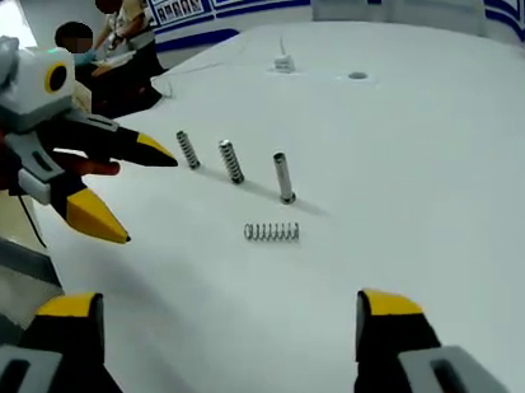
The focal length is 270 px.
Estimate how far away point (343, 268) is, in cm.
19.9
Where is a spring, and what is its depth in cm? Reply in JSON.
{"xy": [286, 230], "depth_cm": 24.6}
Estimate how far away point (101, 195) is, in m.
0.397
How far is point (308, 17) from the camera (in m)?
2.029
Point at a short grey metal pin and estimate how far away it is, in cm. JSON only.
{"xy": [286, 195], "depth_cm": 27.2}
